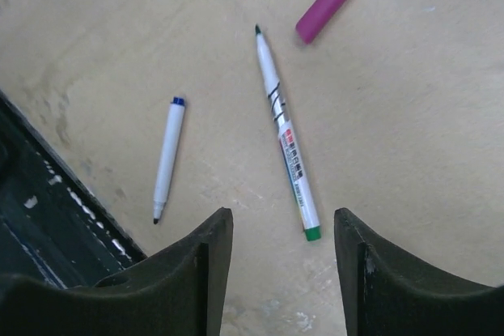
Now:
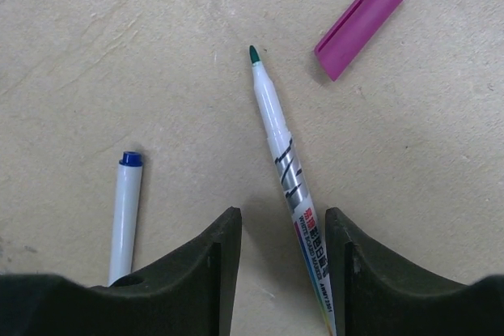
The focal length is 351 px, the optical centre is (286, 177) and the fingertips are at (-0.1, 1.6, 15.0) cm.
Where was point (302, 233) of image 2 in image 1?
[284, 146]
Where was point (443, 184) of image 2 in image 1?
[386, 114]
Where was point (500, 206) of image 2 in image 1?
[428, 130]
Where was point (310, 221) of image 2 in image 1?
[289, 138]
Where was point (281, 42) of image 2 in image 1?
[276, 23]
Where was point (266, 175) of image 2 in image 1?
[264, 111]
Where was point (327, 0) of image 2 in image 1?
out of view
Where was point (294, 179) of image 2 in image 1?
[279, 108]
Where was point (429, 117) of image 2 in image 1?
[374, 67]
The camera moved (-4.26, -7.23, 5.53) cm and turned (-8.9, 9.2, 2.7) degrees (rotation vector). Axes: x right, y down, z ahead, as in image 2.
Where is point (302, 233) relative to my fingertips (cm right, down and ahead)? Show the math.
In image 1: (284, 146)
Lens distortion: small
Corrected for the turn = (284, 146) rotated by (8.9, -9.2, -2.7) degrees = (223, 90)
Disparity in y = 90 - 233 = -143 px
Pixels from centre = 90 - 177 = -87 px
Depth = (focal length * move down - pixels from centre * move ahead) / disparity = (351 * (-7.23) - (-87) * 5.53) / (-143) = (-2537.73 - (-481.11)) / (-143) = -2056.62 / (-143) = 14.4 cm
Right of the camera = (x - centre x) * depth / focal length = (302 - 286) * 14.4 / 351 = 0.7 cm
Down from the camera = (y - centre y) * depth / focal length = (233 - 177) * 14.4 / 351 = 2.3 cm
Offset = (right, down, depth) - fingertips = (0.7, 2.3, 14.4) - (-0.1, 1.6, 15.0) = (0.8, 0.7, -0.6) cm
Is that point where the fingertips would close? yes
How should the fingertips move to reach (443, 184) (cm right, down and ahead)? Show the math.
In image 1: (386, 114)
Lens distortion: small
Corrected for the turn = (386, 114) rotated by (8.9, -9.2, -2.7) degrees = (326, 55)
Disparity in y = 55 - 184 = -129 px
Pixels from centre = 55 - 177 = -122 px
Depth = (focal length * move down - pixels from centre * move ahead) / disparity = (351 * (-7.23) - (-122) * 5.53) / (-129) = (-2537.73 - (-674.66)) / (-129) = -1863.07 / (-129) = 14.4 cm
Right of the camera = (x - centre x) * depth / focal length = (443 - 286) * 14.4 / 351 = 6.4 cm
Down from the camera = (y - centre y) * depth / focal length = (184 - 177) * 14.4 / 351 = 0.3 cm
Offset = (right, down, depth) - fingertips = (6.4, 0.3, 14.4) - (-0.1, 1.6, 15.0) = (6.5, -1.3, -0.6) cm
Is that point where the fingertips would close? no
